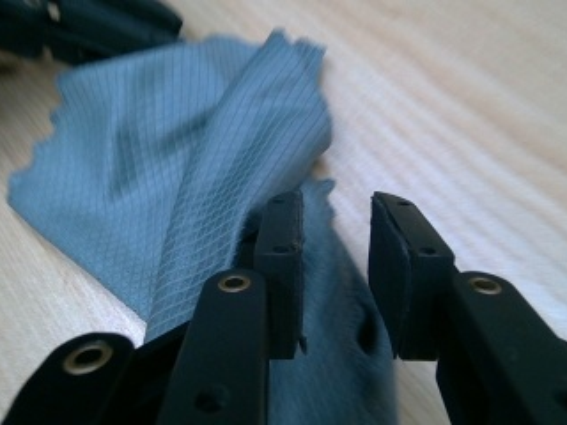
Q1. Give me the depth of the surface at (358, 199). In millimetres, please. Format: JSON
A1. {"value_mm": 138}

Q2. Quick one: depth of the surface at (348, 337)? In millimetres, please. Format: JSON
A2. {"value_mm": 99}

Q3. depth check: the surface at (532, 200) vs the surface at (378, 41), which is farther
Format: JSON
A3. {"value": "surface at (378, 41)"}

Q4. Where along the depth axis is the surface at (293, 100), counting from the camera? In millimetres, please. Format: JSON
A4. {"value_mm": 120}

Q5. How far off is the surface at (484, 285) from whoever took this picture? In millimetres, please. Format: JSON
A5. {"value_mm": 68}

